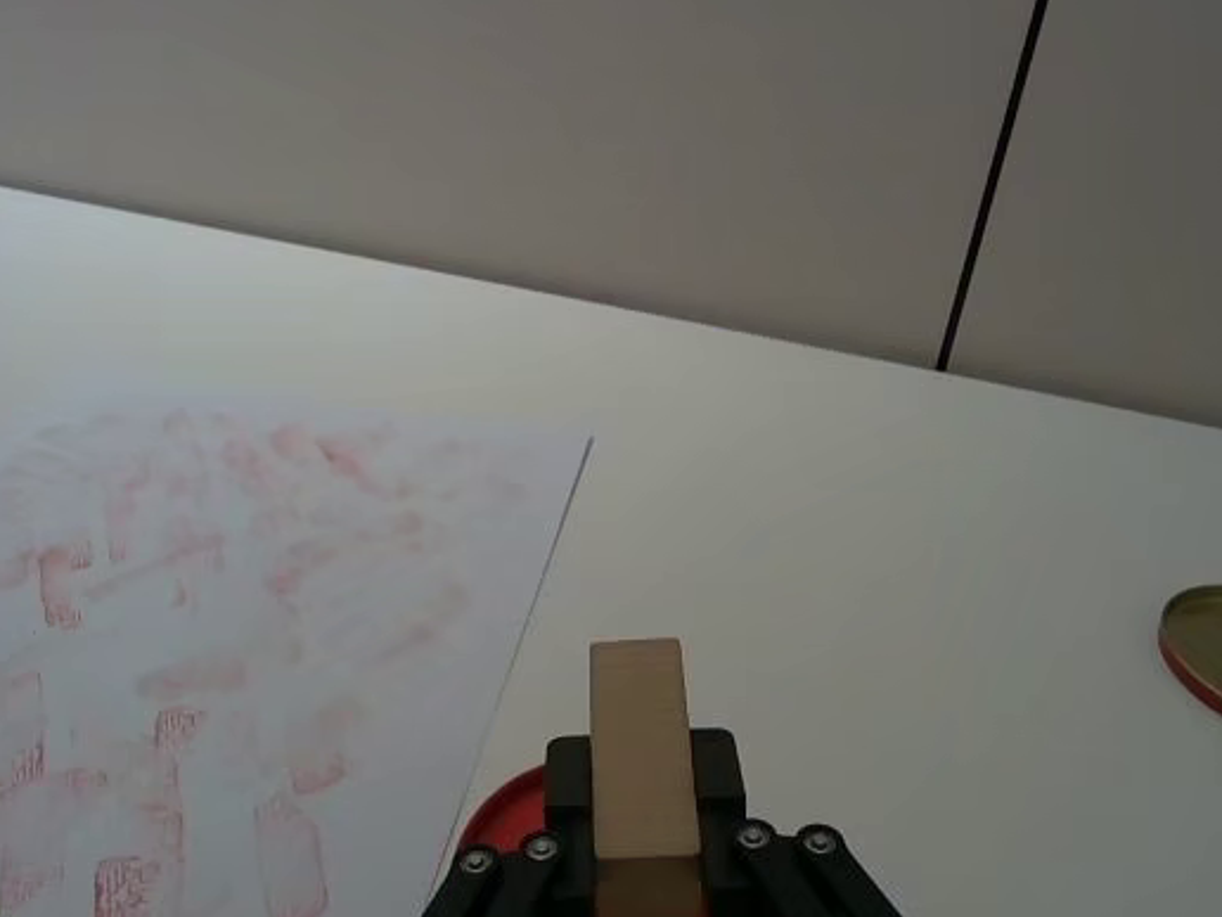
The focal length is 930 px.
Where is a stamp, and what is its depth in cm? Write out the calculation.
Position in the image: (642, 768)
Edges: (590, 788), (694, 783)
Size in the image = sqrt((694 - 590)^2 + (788 - 783)^2) = 104 px
True size ≈ 1.7 cm
Depth = focal length * true size / size in the image = 930 * 1.7 / 104 = 15.2 cm
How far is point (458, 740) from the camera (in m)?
0.245
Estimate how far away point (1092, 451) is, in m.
0.378
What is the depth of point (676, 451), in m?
0.354
